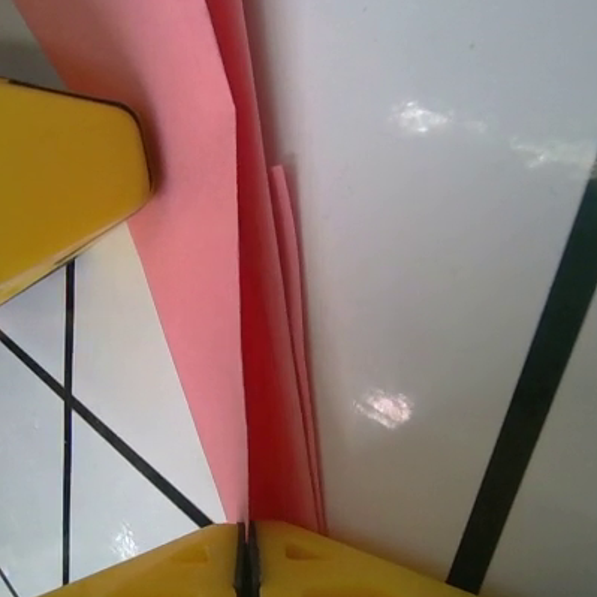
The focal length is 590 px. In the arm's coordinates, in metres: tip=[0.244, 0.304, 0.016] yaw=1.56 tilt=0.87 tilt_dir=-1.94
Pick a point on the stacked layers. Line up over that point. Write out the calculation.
Stacked layers: pixel (192, 195)
Going straight down, the gripper lands at: (278, 538)
Error right in the image ≈ -0.012 m
Error up in the image ≈ 0.056 m
Image right, in the arm's axes = (cos(yaw), sin(yaw)) = (cos(1.56), sin(1.56)) = (0.011, 1.000)
Image up, in the arm's axes = (-sin(yaw), cos(yaw)) = (-1.000, 0.011)
Move = error right × image right + error up × image up = -0.012 × (0.011, 1.000) + 0.056 × (-1.000, 0.011) = (-0.056, -0.011) m
New position = tip + move = (0.244, 0.304) + (-0.056, -0.011) = (0.188, 0.293) m
Length of the move = √((-0.056)² + (-0.011)²) = 0.057 m
Lined up already (within 0.02 m)? 0.057 ≥ 0.02, so no
